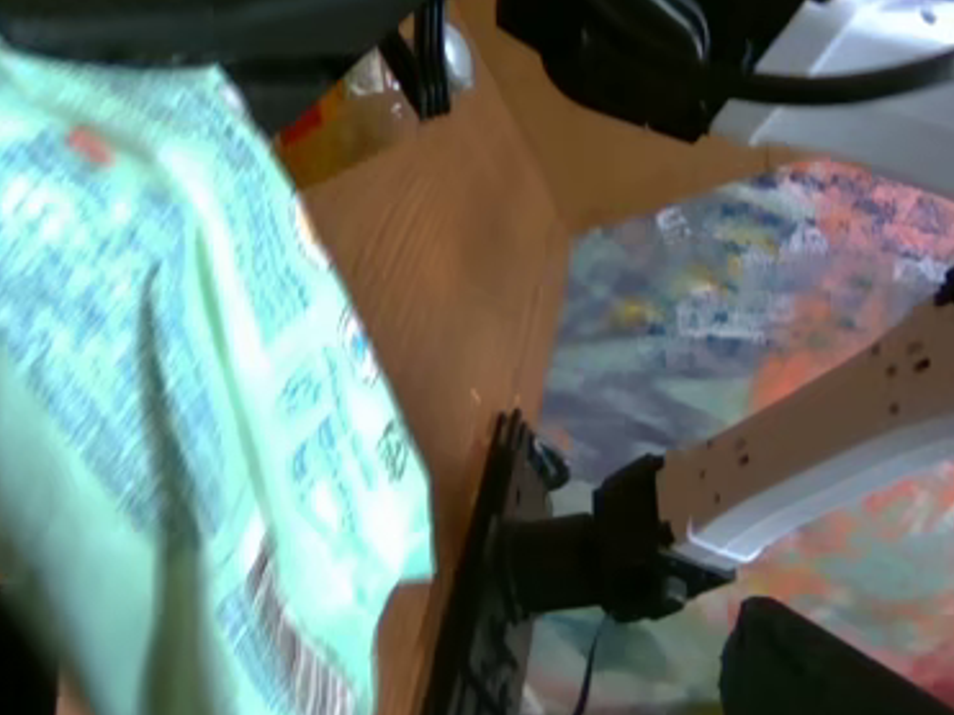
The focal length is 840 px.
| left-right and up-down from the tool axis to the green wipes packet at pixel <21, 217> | left 2.9 cm, up 5.0 cm |
